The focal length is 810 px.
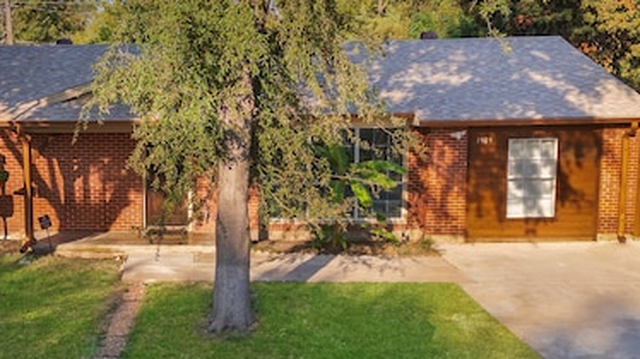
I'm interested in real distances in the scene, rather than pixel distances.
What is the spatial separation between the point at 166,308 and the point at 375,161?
5.40 m

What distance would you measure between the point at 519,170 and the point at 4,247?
10303mm

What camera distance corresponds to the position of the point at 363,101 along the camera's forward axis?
1016 cm

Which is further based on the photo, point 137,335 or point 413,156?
point 413,156

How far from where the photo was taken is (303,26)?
916cm

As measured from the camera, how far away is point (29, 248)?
14.9 meters

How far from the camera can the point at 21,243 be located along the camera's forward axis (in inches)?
619

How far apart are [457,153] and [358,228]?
2.47 metres

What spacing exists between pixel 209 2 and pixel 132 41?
120 cm

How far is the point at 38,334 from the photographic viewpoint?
33.3 feet

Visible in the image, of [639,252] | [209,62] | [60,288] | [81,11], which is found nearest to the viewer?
[209,62]

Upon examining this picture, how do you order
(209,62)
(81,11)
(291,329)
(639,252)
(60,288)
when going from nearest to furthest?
1. (209,62)
2. (291,329)
3. (60,288)
4. (639,252)
5. (81,11)

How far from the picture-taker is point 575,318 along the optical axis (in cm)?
1143

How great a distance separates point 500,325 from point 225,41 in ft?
17.5

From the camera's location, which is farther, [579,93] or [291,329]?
[579,93]

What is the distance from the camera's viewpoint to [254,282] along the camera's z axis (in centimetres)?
1296

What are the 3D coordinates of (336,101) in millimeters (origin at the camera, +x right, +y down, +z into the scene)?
(195, -961, 10118)

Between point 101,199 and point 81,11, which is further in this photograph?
point 81,11

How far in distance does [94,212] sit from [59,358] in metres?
7.50

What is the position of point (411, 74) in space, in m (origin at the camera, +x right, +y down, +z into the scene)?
(2.01, -2.32, 18.24)

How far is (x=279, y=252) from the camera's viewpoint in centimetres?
1540

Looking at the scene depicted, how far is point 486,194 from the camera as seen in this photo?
16525mm

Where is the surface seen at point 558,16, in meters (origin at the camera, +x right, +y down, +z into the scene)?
(7.96, -5.46, 27.98)
